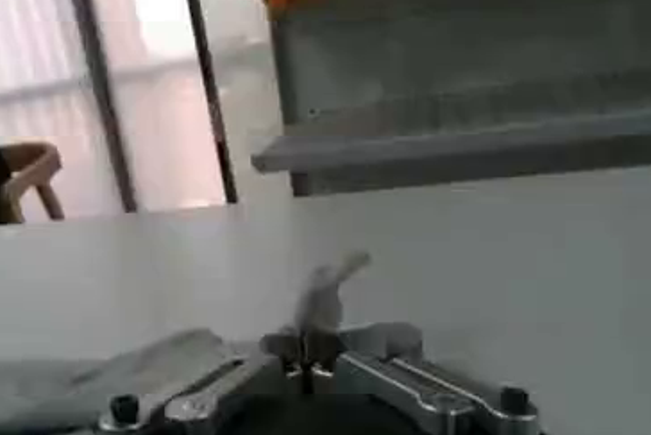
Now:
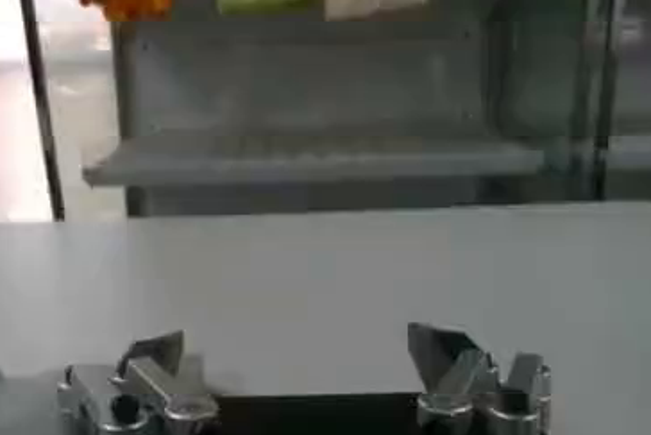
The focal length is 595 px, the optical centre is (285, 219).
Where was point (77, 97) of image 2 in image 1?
[240, 89]
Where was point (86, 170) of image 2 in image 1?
[254, 158]
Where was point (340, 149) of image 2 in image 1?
[519, 114]
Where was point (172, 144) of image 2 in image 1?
[336, 125]
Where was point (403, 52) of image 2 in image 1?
[585, 0]
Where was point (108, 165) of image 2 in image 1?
[273, 151]
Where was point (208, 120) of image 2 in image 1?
[370, 99]
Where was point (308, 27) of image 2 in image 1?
out of view
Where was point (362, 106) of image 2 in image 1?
[539, 66]
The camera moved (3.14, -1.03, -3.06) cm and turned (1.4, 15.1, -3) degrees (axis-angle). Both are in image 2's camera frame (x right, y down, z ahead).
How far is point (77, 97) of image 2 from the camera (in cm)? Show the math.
In image 1: (240, 89)
Lens distortion: small
Without the rotation = (240, 89) rotated by (-1.4, -15.1, 3) degrees = (83, 91)
Parallax in x = 83 − 77 = 6 px, too small to triangulate
Depth by eye ≈ 170.3 cm
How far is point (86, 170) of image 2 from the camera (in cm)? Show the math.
In image 1: (254, 158)
Lens distortion: small
Without the rotation = (254, 158) rotated by (-1.4, -15.1, 3) degrees = (94, 164)
Parallax in x = 94 − 86 = 8 px, too small to triangulate
Depth by eye ≈ 117.5 cm
